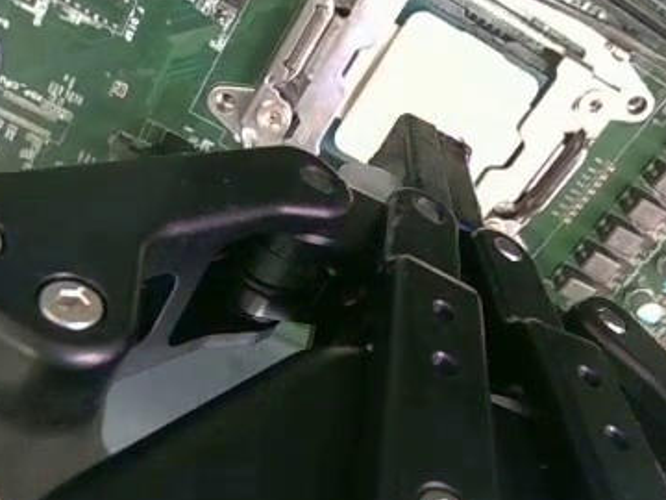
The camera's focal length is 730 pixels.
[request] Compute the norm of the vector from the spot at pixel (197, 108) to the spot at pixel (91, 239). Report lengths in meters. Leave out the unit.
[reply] 0.125
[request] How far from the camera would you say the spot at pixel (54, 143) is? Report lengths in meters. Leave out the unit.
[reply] 0.206
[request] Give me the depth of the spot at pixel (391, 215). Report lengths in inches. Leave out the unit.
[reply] 4.6
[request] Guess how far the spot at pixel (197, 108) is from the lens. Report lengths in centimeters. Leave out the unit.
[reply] 19.9
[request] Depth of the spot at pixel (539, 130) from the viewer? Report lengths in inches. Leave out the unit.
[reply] 7.5
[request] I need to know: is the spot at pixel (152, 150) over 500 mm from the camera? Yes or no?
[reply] No
